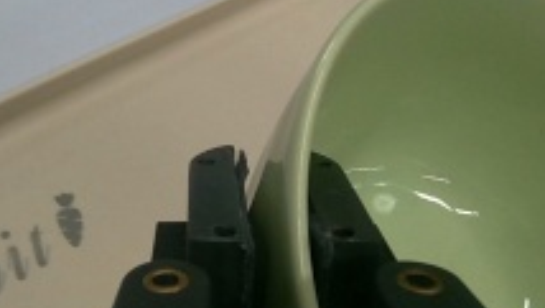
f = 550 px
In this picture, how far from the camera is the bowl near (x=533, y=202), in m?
approx. 0.140 metres
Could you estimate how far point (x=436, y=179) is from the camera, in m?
approx. 0.149 metres
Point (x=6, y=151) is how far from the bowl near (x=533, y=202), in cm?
approx. 16.1 centimetres
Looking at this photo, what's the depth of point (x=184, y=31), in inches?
approx. 9.3 inches
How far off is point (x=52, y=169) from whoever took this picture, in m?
approx. 0.186 metres
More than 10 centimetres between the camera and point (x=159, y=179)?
yes
